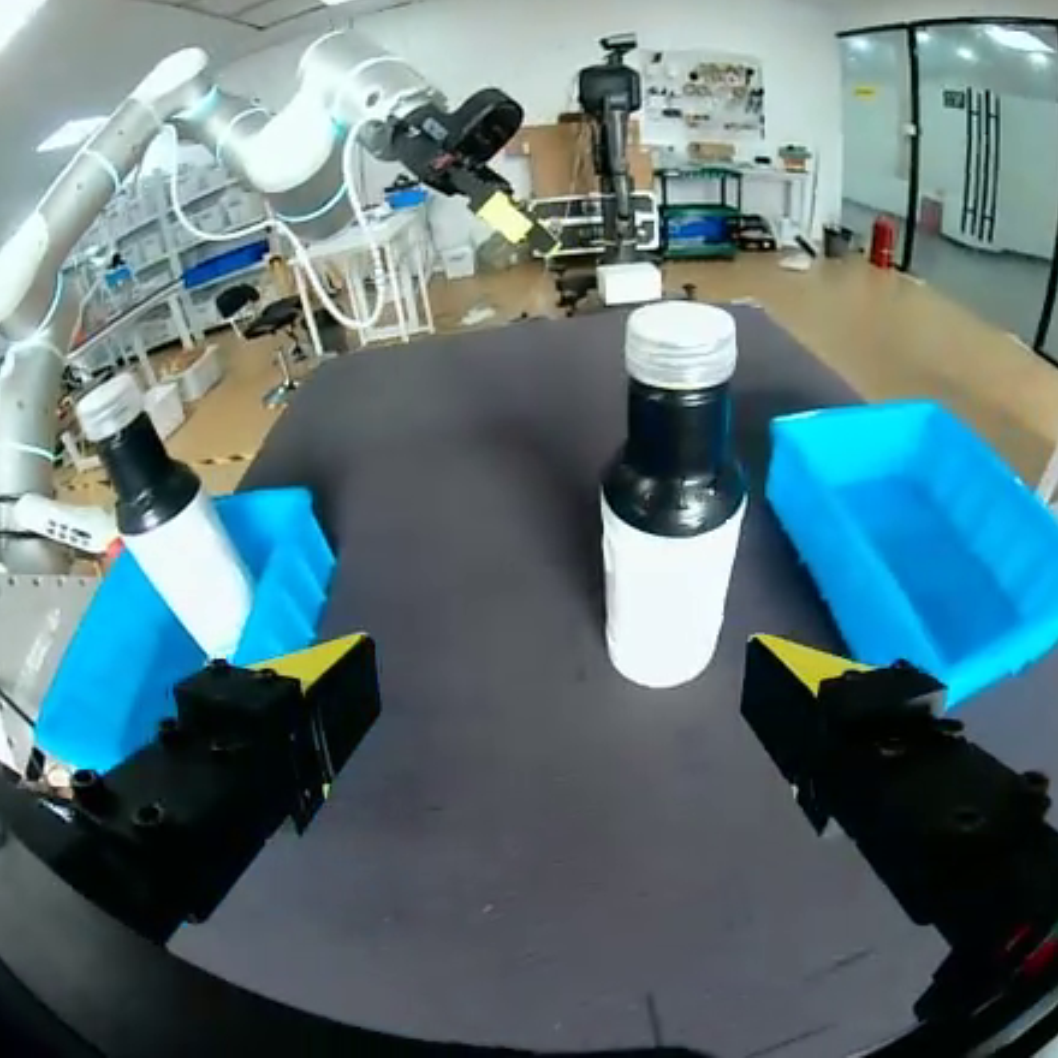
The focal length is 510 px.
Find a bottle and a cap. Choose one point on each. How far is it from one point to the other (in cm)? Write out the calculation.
Bottle: pixel (672, 491), depth ≈ 19.1 cm
Cap: pixel (684, 342), depth ≈ 16.3 cm
Gap in the image plane ≈ 5.1 cm
Depth gap = 19.1 - 16.3 = 2.8 cm
Total distance = sqrt(gap in the image plane^2 + depth gap^2) = sqrt(5.1^2 + 2.8^2) = 5.8 cm
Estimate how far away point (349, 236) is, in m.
2.06
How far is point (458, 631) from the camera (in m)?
0.31
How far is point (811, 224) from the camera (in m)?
4.08
